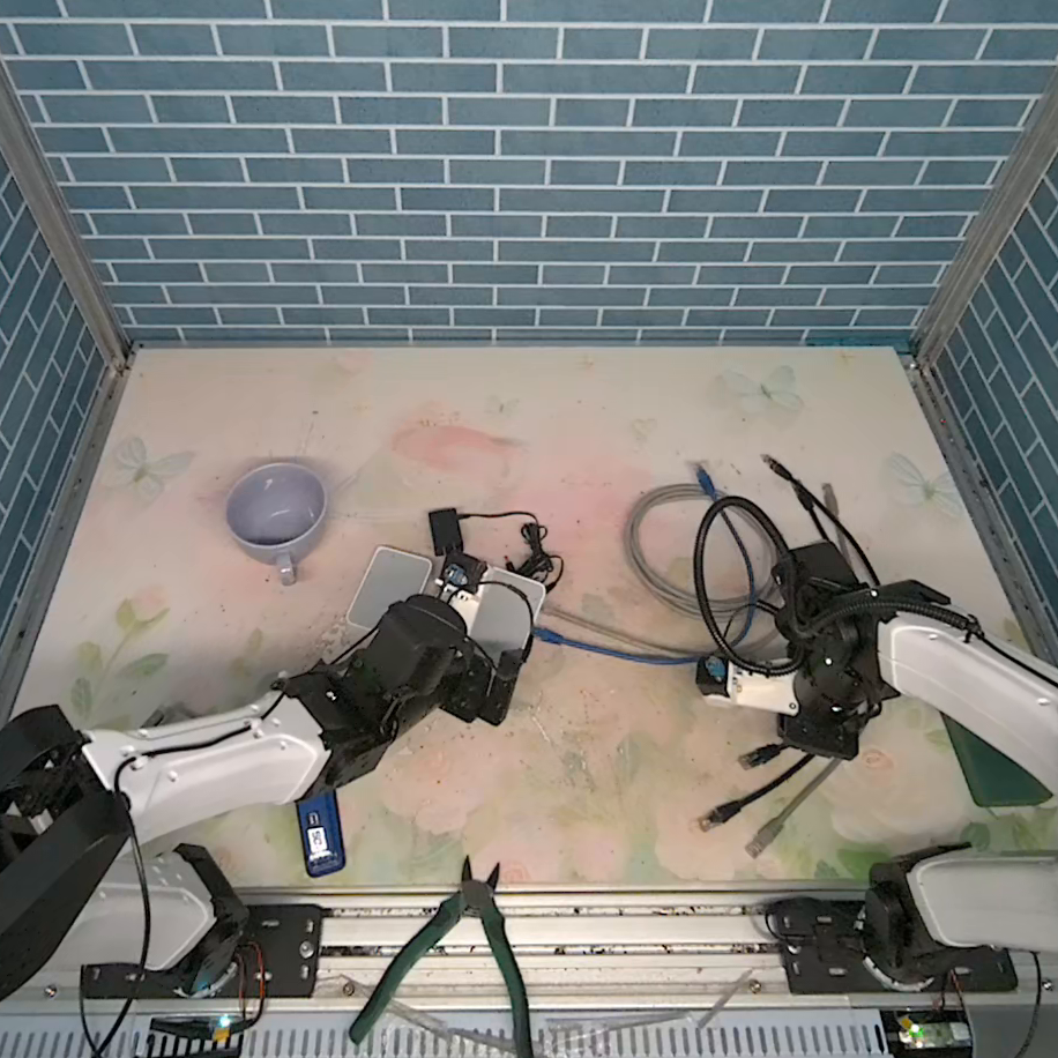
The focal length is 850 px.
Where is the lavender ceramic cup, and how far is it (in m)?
(276, 512), 1.034 m
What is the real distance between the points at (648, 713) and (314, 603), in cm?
39.2
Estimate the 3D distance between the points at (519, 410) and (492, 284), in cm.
18.4
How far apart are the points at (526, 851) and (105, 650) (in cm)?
50.3
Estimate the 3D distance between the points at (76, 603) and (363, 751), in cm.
51.4
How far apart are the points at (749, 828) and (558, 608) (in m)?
0.290
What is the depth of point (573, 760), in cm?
86.6
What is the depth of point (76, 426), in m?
1.188
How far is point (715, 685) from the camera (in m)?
0.811
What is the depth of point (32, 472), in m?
1.057
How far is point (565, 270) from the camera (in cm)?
117.4
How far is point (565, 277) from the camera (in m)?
1.188
